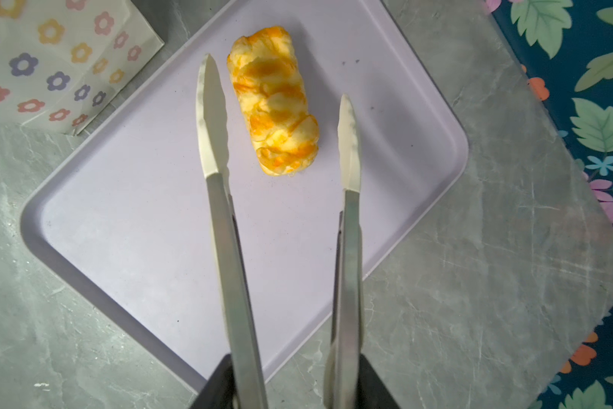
In reality, the glazed braided roll at 274,102 is 6 centimeters wide.
Comparing the smooth lilac tray at 131,221 with the glazed braided roll at 274,102, the nearer to the camera is the glazed braided roll.
